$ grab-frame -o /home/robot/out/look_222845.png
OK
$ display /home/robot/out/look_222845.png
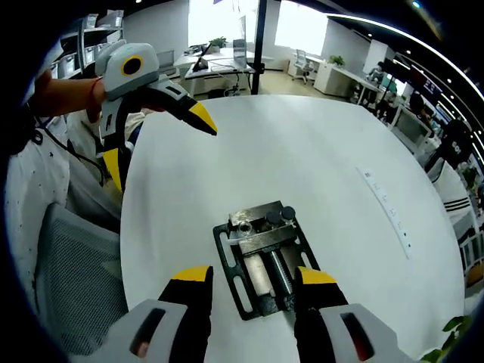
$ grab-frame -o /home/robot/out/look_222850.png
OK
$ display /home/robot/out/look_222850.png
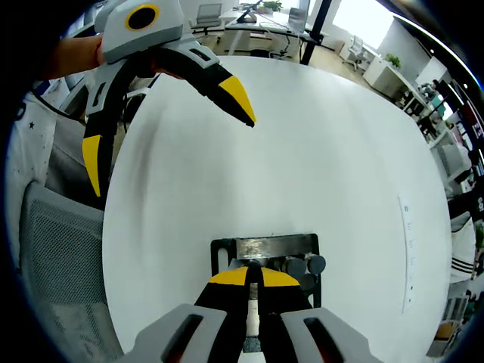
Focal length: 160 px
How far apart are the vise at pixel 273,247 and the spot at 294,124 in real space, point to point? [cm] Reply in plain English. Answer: It comes to 21.8 cm.
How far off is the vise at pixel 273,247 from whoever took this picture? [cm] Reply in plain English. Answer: Somewhere near 14.9 cm.
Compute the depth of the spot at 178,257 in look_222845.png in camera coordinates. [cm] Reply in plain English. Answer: 21.4 cm from the camera.
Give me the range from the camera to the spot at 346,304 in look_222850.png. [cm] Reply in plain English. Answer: That's 16.5 cm.
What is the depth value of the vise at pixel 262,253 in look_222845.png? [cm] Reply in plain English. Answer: Approximately 20.0 cm.
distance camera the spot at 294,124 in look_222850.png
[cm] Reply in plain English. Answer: Around 26.4 cm.
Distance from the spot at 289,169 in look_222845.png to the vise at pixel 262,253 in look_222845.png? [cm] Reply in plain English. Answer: Estimated: 19.5 cm.
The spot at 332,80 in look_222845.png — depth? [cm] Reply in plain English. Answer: Somewhere near 229.2 cm.
